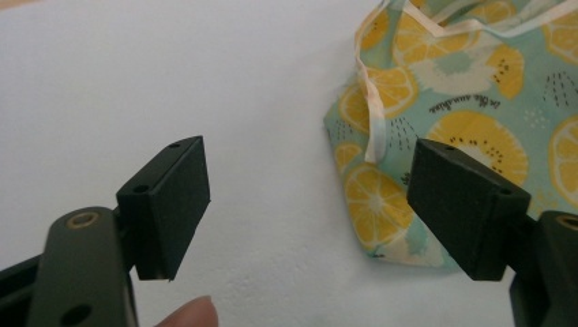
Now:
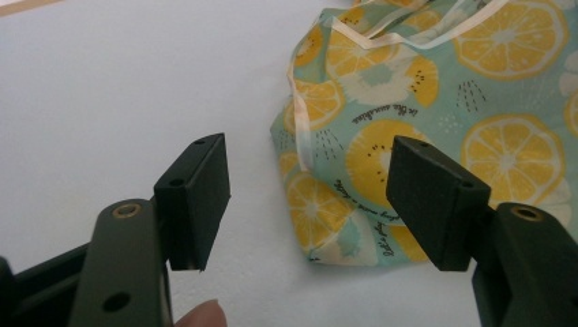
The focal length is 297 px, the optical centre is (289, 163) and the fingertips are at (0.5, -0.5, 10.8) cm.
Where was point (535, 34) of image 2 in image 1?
out of view
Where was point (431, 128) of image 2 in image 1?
[515, 122]
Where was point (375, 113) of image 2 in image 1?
[454, 103]
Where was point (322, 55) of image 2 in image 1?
[388, 40]
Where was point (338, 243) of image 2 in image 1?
[406, 240]
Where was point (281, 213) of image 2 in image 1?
[337, 206]
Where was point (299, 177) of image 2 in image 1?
[360, 169]
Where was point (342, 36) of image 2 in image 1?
[414, 20]
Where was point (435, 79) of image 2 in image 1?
[520, 70]
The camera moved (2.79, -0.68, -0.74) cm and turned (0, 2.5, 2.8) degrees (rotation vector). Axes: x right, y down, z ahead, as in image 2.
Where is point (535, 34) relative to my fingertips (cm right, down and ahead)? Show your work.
In image 1: out of view, so can't triangulate
Estimated depth ≈ 15.3 cm
Right of the camera = (x - centre x) · depth / focal length = (535 - 289) · 15.3 / 297 = 12.7 cm
Down from the camera = (y - centre y) · depth / focal length = (34 - 163) · 15.3 / 297 = -6.6 cm
From the fingertips = (right, down, depth) - fingertips = (12.7, -6.6, 15.3) - (0.5, -0.5, 10.8) = (12.2, -6.1, 4.5) cm
Between the fingers? no
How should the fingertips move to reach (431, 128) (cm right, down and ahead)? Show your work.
In image 1: (515, 122)
Lens distortion: small
Corrected for the turn = (515, 122) rotated by (0, -2.5, -2.8) degrees = (493, 113)
Parallax in x = 493 - 431 = 62 px
Pixels from centre = 493 - 289 = 204 px
Depth = (focal length · move right - pixels from centre · move ahead) / parallax = (297 · 2.79 - 204 · (-0.74)) / 62 = (828.63 - (-150.96)) / 62 = 979.59 / 62 = 15.8 cm
Right of the camera = (x - centre x) · depth / focal length = (431 - 289) · 15.8 / 297 = 7.6 cm
Down from the camera = (y - centre y) · depth / focal length = (128 - 163) · 15.8 / 297 = -1.9 cm
From the fingertips = (right, down, depth) - fingertips = (7.6, -1.9, 15.8) - (0.5, -0.5, 10.8) = (7.1, -1.4, 5.0) cm
Between the fingers? no
